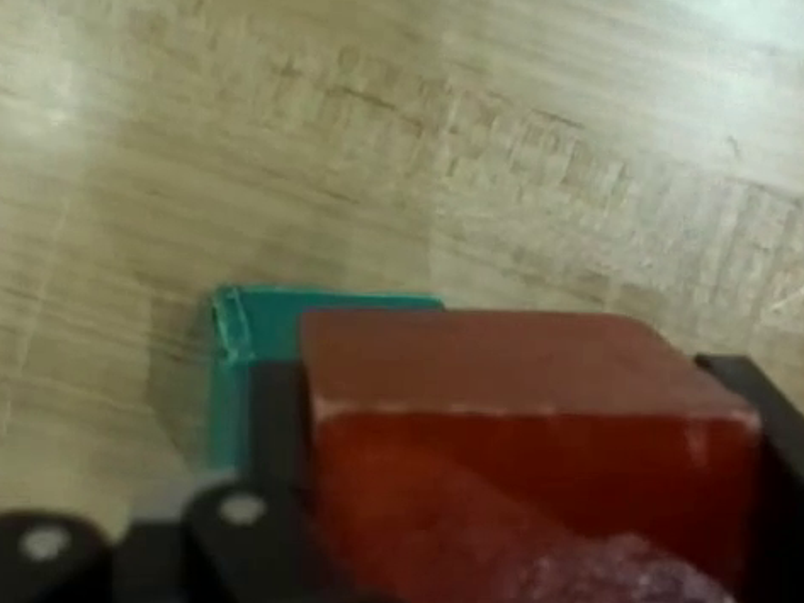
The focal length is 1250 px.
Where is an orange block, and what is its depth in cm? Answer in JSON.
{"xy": [551, 403], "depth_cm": 14.1}
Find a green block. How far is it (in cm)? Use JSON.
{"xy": [255, 313], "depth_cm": 22.7}
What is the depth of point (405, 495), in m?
0.139
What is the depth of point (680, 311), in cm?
25.7
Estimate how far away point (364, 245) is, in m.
0.246
